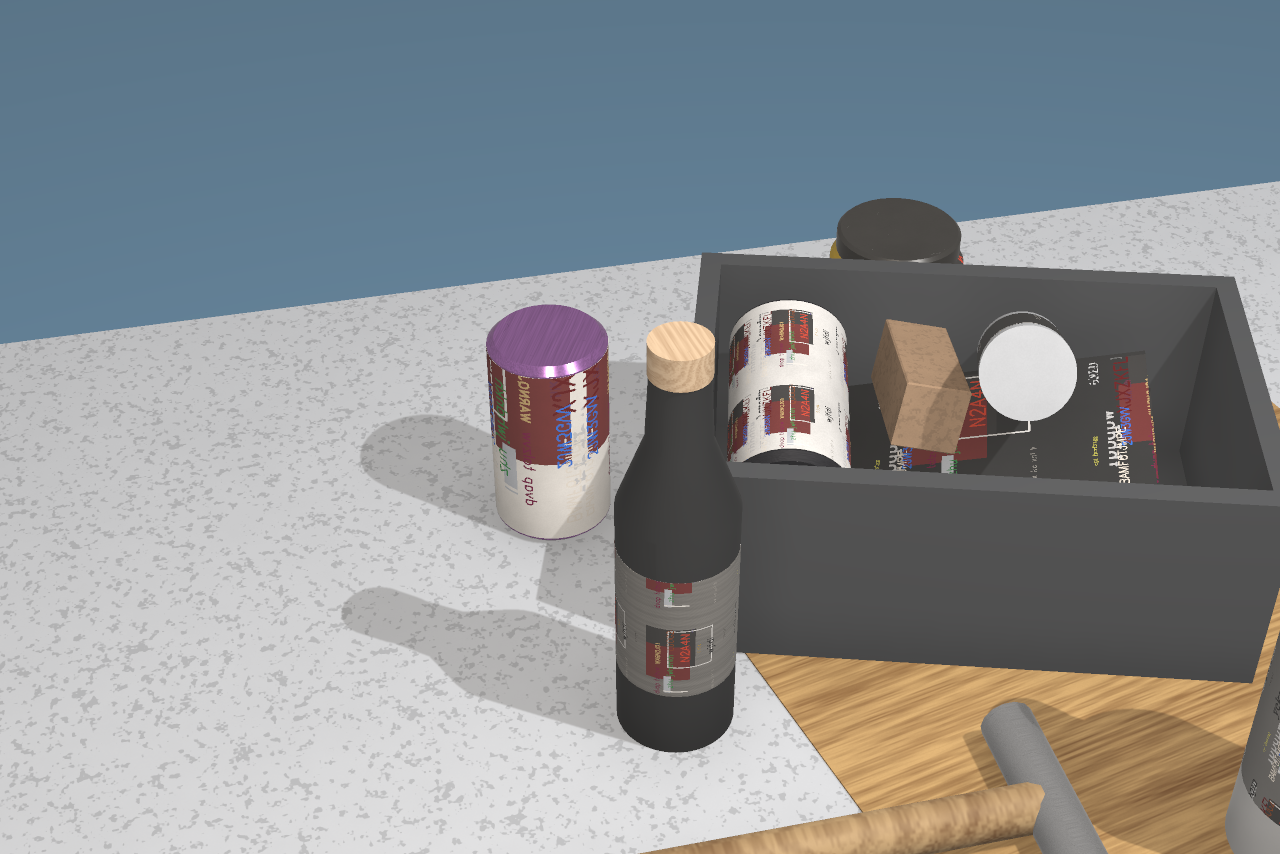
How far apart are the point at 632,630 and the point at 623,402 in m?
0.289

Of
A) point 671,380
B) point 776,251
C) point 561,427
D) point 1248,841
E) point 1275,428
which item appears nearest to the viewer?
point 671,380

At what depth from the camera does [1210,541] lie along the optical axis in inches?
35.95

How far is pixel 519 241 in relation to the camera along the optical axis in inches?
112.21

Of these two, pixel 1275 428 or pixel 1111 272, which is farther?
pixel 1111 272

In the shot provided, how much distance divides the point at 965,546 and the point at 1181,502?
10.6 centimetres

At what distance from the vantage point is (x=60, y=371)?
1186 millimetres

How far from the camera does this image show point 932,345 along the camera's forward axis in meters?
1.006

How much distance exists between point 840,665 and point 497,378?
0.776 feet

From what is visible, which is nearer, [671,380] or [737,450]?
[671,380]

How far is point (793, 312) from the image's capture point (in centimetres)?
103.2

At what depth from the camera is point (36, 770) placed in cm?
92.5

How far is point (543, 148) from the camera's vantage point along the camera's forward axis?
3.073 m

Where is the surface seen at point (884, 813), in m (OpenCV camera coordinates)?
(0.114, 0.180, 0.869)

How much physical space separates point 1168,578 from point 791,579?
18.7 centimetres

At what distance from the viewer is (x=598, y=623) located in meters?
1.006

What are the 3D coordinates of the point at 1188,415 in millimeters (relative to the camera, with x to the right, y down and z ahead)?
(322, -7, 1097)
